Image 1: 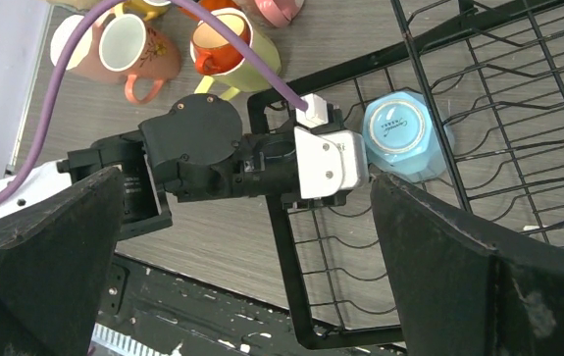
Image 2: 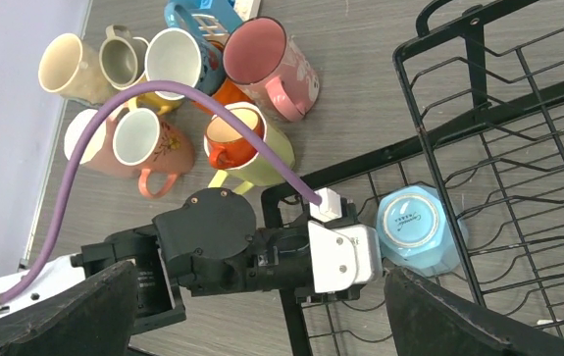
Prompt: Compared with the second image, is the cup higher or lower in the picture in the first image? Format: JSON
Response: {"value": "higher"}

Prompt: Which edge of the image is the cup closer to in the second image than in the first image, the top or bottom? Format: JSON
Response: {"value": "bottom"}

